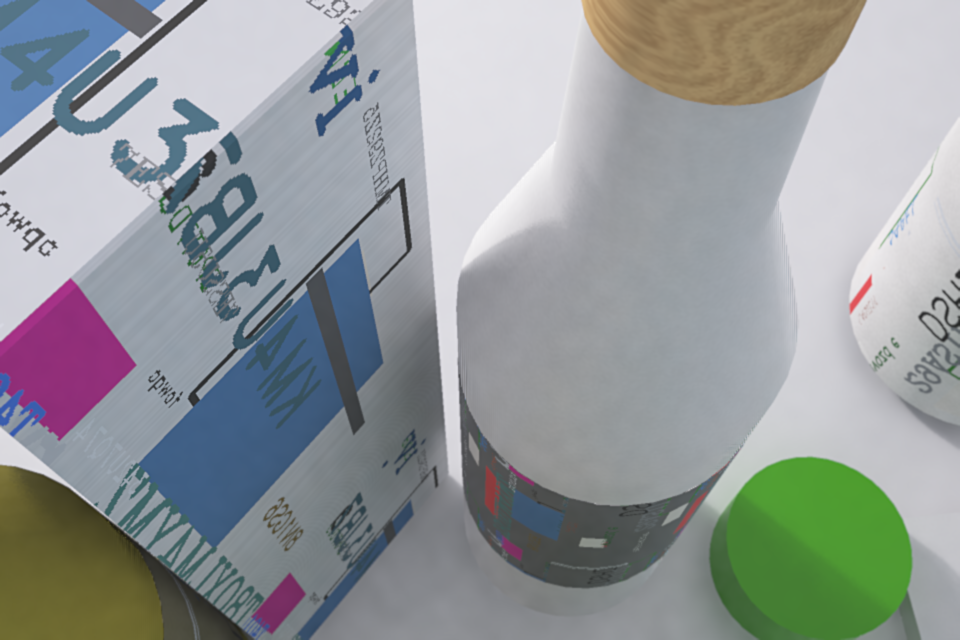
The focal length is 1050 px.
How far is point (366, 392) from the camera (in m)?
0.208
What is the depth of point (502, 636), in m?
0.293
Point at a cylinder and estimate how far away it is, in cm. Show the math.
Location: (810, 553)
Endpoints: (710, 548), (911, 548)
Size in the image = 911 − 710 = 201 px
Physical size ≈ 5.3 cm
Depth = focal length × physical size / size in the image = 1050 × 5.3 / 201 = 27.7 cm
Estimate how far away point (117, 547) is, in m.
0.179
